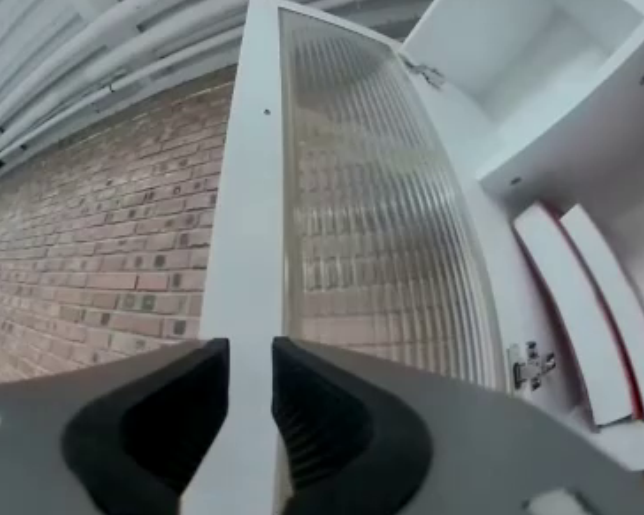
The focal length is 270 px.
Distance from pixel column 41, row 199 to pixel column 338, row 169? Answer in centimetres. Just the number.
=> 165.2
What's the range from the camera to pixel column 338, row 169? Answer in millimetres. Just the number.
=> 223
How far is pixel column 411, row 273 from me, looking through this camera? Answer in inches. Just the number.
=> 8.1
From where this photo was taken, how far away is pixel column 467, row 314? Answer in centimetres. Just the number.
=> 21.9
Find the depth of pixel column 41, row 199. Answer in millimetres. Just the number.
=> 908
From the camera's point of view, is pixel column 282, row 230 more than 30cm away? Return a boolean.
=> False
